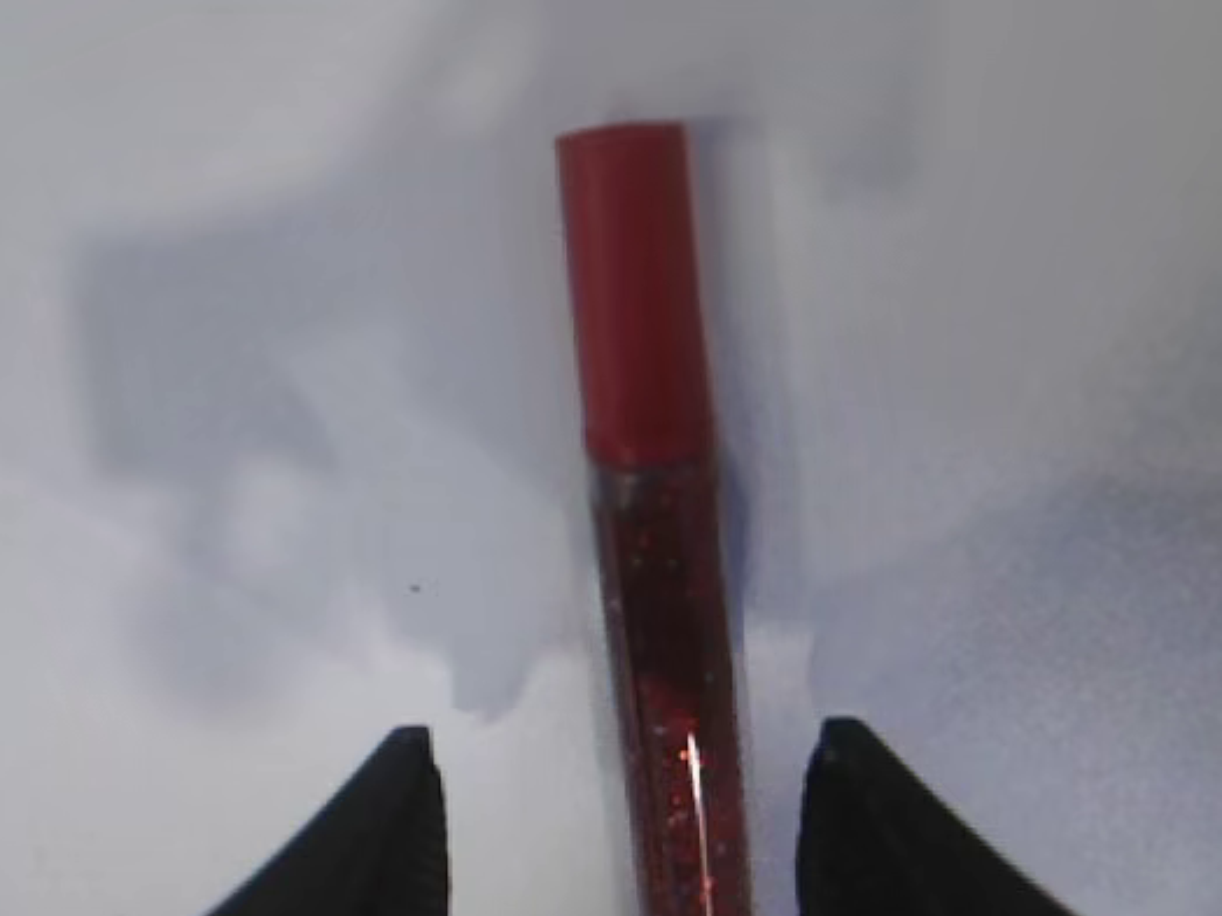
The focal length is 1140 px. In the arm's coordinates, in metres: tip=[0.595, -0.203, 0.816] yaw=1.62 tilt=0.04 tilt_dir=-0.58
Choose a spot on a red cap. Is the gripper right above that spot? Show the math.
Red cap: pixel (640, 304)
Spot straight below the gripper: (619, 719)
Gap right in the image: about 0.002 m
Gap up in the image: about 0.047 m
Image right, in the arm's axes = (cos(yaw), sin(yaw)) = (cos(1.62), sin(1.62)) = (-0.049, 0.999)
Image up, in the arm's axes = (-sin(yaw), cos(yaw)) = (-0.999, -0.049)
Move = gap right * image right + gap up * image up = 0.002 * (-0.049, 0.999) + 0.047 * (-0.999, -0.049) = (-0.047, 0.000) m
New position = tip + move = (0.595, -0.203) + (-0.047, 0.000) = (0.548, -0.203) m
Length of the move = sqrt((-0.047)^2 + 0.000^2) = 0.047 m
Lined up (within 0.02 m)? 0.047 >= 0.02, so no
